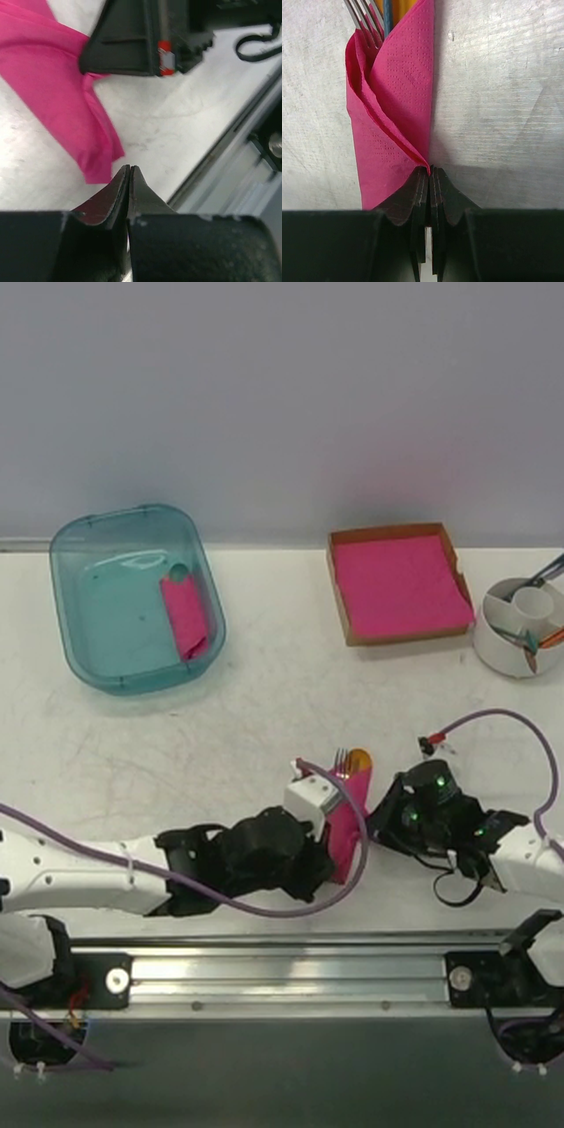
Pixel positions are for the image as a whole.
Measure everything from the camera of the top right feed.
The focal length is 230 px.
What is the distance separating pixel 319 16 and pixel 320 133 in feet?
0.332

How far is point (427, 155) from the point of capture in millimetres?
145

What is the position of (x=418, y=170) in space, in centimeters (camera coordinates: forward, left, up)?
(13.2, 0.2, -1.7)

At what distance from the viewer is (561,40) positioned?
0.093 meters

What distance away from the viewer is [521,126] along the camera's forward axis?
4.42 inches

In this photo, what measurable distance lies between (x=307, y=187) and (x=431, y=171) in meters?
0.199

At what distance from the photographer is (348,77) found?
0.140 metres

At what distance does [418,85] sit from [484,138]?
0.048m

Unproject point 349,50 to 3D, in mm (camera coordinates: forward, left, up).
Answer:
(143, 45, 56)

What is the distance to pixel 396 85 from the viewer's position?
0.133m

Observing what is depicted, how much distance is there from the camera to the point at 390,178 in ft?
0.521

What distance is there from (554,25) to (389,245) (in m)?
0.103

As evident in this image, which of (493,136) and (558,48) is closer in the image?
(558,48)

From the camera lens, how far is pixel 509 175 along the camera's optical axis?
0.405 ft

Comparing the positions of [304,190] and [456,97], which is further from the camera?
[304,190]

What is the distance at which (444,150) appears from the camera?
0.471 ft

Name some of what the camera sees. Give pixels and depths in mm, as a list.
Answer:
- paper napkin (393,105): 138 mm
- fork (364,14): 145 mm

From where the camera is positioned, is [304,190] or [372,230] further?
[304,190]
